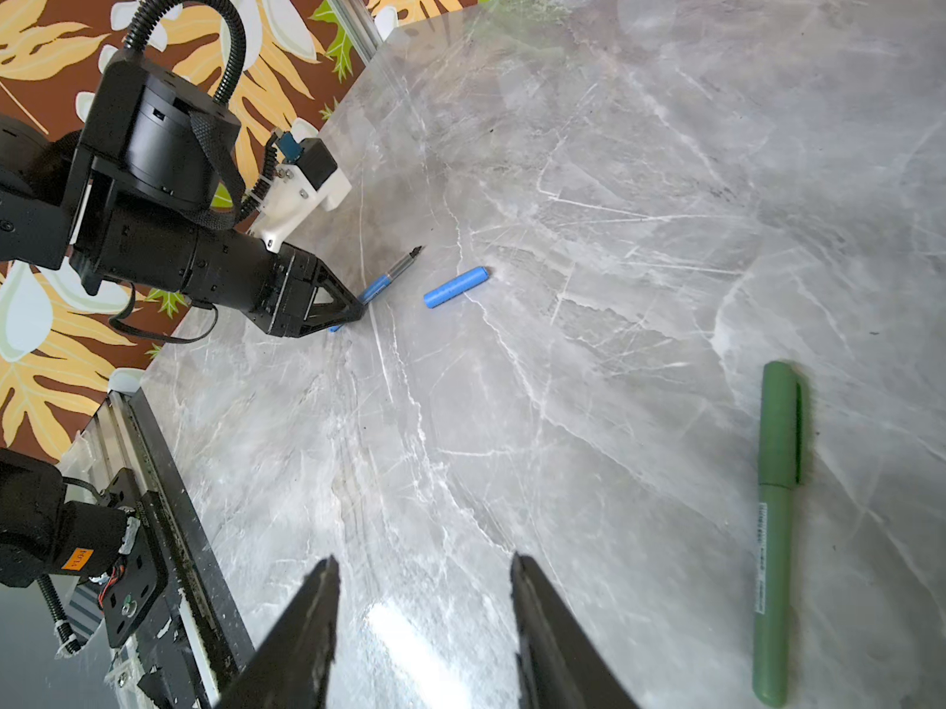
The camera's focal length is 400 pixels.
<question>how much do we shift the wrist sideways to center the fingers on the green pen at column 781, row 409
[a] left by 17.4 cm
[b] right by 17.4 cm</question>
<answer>b</answer>
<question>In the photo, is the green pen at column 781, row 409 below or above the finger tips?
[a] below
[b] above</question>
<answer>b</answer>
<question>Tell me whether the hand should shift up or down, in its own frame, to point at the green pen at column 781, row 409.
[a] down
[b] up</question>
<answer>a</answer>
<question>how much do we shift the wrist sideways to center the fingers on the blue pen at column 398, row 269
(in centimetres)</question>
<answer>Left by 1.6 cm.</answer>
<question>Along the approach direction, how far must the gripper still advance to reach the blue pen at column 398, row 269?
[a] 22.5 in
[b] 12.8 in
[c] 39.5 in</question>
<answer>b</answer>
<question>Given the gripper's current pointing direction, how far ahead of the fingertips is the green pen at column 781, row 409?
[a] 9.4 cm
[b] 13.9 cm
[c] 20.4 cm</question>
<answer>a</answer>
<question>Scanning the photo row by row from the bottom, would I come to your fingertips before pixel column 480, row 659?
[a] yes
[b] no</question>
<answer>b</answer>
